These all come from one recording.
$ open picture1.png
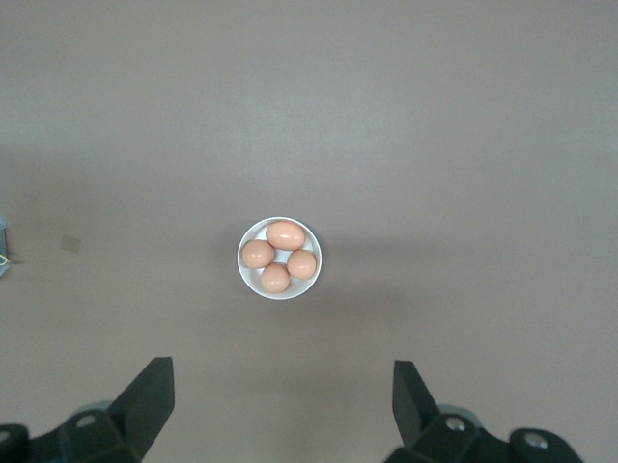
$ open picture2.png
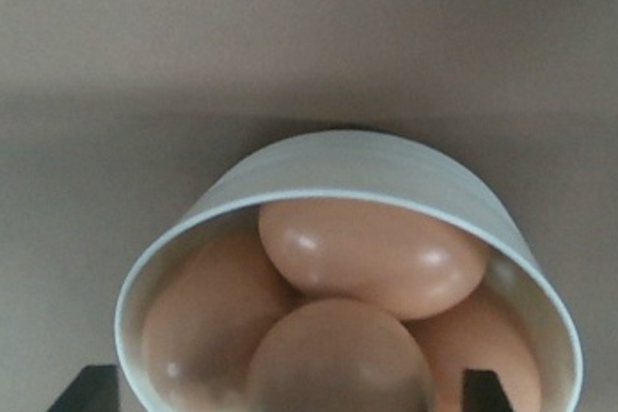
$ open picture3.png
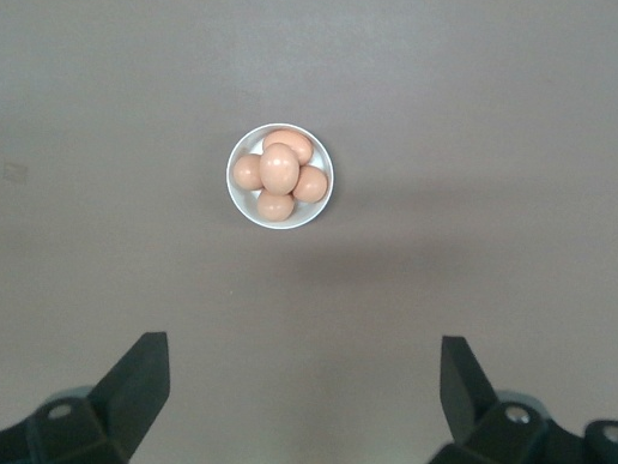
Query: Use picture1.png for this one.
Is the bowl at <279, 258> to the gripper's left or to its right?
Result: left
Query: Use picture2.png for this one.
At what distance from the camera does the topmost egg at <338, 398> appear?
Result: 14 centimetres, roughly.
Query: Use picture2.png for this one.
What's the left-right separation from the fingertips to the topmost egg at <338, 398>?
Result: 1 centimetre to the right to line up with the topmost egg at <338, 398>.
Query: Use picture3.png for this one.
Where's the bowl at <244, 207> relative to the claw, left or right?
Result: My answer: left.
